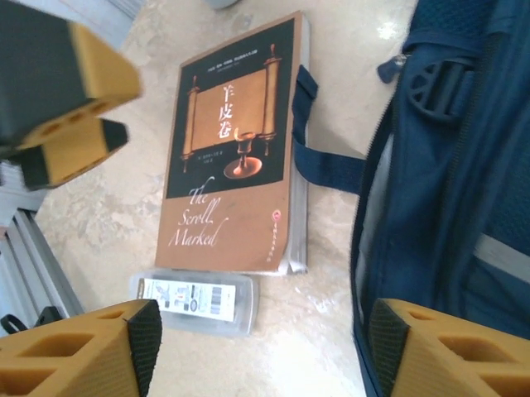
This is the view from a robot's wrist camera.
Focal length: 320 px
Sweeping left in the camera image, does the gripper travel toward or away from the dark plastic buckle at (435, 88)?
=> Away from
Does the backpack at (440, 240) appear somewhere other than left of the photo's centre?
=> Yes
